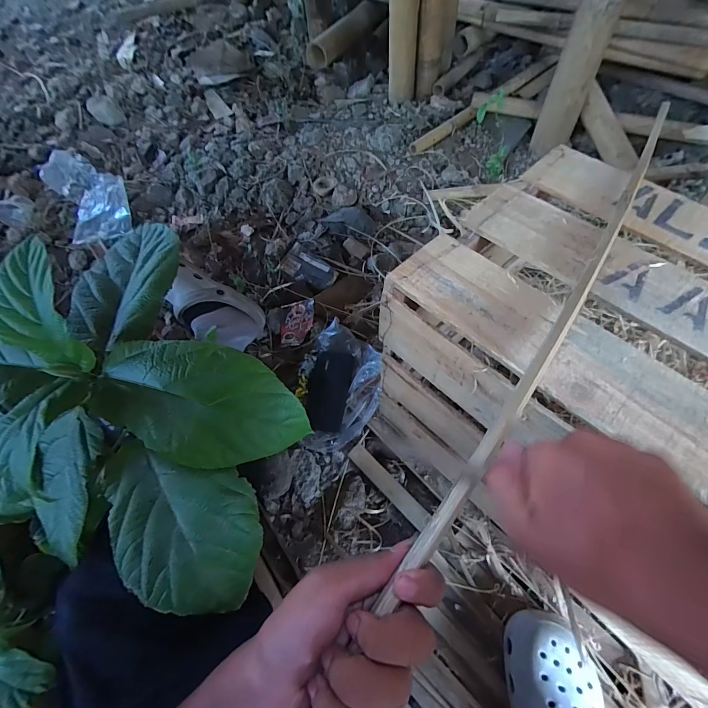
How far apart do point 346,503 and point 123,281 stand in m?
0.477

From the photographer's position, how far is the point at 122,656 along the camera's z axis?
0.350 m

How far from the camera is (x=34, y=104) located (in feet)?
3.542

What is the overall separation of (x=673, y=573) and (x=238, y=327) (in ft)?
2.313

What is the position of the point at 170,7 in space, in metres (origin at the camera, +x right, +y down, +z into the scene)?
(-0.715, -1.349, 1.409)

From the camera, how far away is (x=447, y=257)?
0.392m

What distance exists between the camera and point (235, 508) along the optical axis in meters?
0.370

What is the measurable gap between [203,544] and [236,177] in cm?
92.3

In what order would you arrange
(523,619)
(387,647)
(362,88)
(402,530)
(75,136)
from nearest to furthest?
(387,647) < (523,619) < (402,530) < (75,136) < (362,88)

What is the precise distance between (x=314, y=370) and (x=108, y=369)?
0.423 m

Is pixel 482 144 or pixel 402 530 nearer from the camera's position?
pixel 402 530

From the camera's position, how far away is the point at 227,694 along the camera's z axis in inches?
8.23

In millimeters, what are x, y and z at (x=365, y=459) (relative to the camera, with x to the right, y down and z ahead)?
(22, 190, 655)

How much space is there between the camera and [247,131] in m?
1.093

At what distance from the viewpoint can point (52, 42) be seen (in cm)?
129.8

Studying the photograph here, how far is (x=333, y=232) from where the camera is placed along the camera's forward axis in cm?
93.2

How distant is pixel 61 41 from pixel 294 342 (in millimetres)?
1528

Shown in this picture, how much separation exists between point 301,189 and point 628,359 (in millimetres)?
905

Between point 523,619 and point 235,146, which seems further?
point 235,146

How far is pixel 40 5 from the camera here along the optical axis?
4.523ft

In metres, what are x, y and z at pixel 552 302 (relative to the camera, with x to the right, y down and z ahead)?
(0.194, -0.051, 0.353)

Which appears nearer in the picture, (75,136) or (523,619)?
(523,619)

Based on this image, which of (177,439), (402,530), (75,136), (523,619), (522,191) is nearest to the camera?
(177,439)
